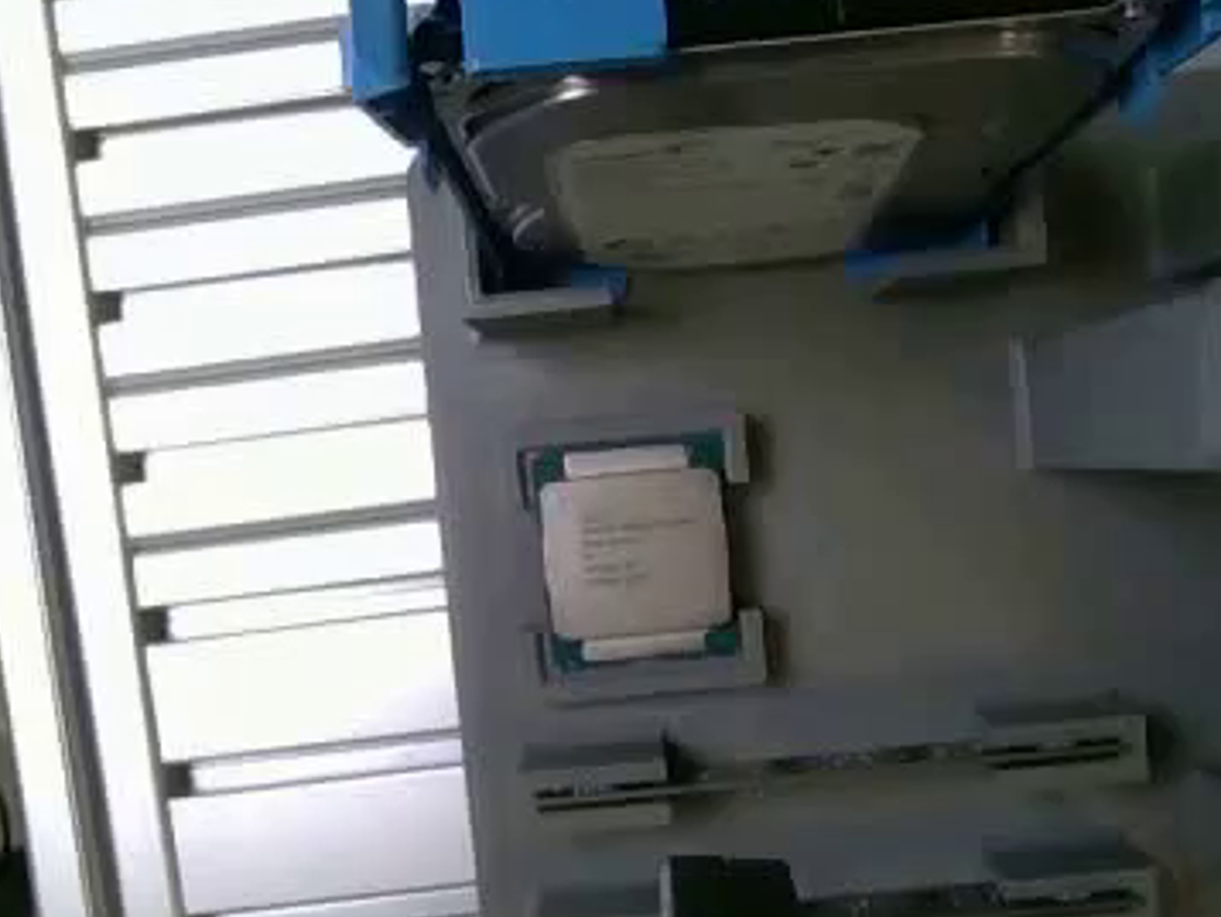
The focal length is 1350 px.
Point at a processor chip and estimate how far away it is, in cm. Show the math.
Pixel: (631, 538)
Endpoints: (544, 565), (728, 548)
Size in the image = sqrt((728 - 544)^2 + (565 - 548)^2) = 185 px
Actual size: about 4.3 cm
Depth = focal length * actual size / size in the image = 1350 * 4.3 / 185 = 31.4 cm
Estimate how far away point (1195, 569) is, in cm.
32.3
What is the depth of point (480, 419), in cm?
32.6
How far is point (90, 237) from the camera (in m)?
0.336
